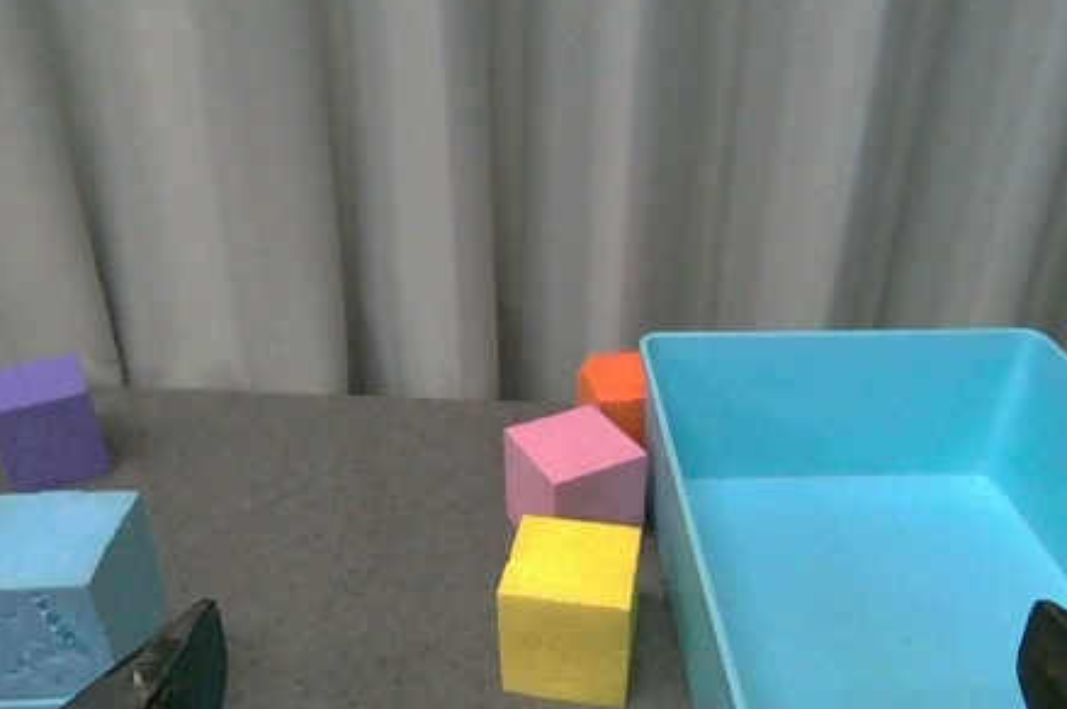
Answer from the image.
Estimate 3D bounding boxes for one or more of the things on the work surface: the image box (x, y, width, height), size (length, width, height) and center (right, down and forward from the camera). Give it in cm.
1. yellow cube: [498, 515, 144, 192], [5.9, 5.3, 6.3], [1.9, 12.5, 45.5] cm

